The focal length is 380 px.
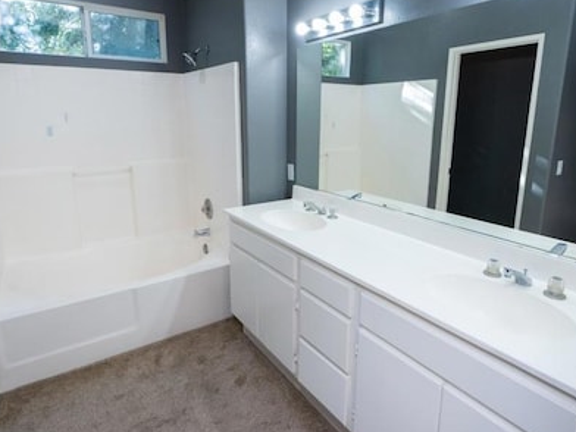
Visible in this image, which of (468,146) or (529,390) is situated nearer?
(529,390)

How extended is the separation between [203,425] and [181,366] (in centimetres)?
47

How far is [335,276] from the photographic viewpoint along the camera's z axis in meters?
1.57

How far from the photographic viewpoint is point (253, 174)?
258cm

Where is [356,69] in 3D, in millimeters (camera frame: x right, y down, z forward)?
(393, -843, 2107)

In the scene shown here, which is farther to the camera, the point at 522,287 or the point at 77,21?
the point at 77,21

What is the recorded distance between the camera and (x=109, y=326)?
2289 millimetres

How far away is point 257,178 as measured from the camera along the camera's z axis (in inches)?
103

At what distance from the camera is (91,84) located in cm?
283

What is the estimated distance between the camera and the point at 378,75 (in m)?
1.99

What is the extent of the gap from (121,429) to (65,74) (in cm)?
238

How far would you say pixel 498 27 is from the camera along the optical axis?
146cm

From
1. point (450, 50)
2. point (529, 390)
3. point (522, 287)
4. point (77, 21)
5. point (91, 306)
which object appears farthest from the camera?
point (77, 21)

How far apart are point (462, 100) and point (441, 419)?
1.28m

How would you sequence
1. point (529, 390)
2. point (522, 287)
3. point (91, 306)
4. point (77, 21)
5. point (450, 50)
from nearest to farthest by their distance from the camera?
1. point (529, 390)
2. point (522, 287)
3. point (450, 50)
4. point (91, 306)
5. point (77, 21)

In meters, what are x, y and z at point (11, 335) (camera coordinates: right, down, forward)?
(-1.46, 0.62, 2.03)

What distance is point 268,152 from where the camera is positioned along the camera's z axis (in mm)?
2611

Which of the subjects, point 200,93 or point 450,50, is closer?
point 450,50

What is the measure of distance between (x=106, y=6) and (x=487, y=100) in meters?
2.73

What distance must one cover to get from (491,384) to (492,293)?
1.41 ft

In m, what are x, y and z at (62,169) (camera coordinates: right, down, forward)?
(-1.70, -0.36, 2.85)

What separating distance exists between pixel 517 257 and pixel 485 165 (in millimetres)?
413

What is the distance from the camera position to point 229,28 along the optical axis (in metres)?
2.46
